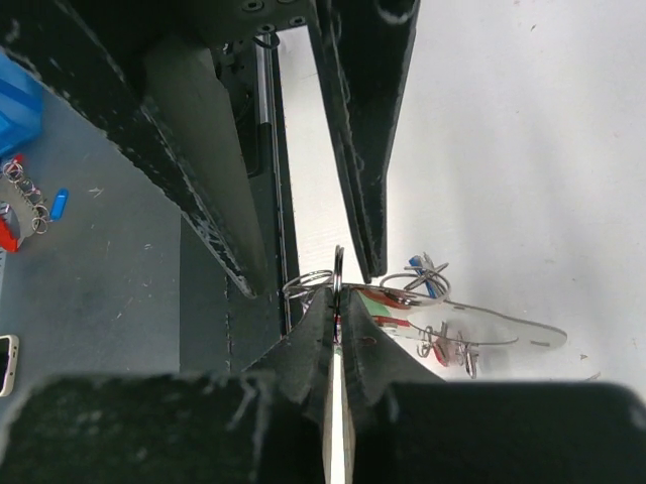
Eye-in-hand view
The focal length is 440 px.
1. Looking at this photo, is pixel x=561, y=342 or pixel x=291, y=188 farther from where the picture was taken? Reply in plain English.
In this photo, of pixel x=561, y=342 and pixel x=291, y=188, the more distant one is pixel x=291, y=188.
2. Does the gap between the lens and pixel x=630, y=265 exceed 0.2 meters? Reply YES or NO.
YES
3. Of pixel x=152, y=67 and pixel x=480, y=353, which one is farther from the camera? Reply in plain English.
Of pixel x=480, y=353 and pixel x=152, y=67, the camera is farther from pixel x=480, y=353.
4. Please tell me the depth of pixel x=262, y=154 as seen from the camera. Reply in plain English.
Looking through the camera, pixel x=262, y=154 is about 0.505 meters away.
